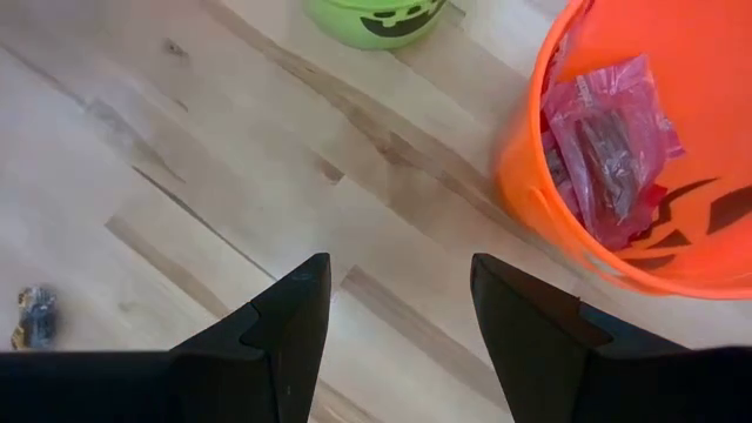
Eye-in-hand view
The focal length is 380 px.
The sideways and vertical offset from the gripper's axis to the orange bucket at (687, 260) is 5.7 inches to the right and 1.3 inches down.
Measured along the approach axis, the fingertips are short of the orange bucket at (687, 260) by 2.9 inches.
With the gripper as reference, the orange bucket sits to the right.
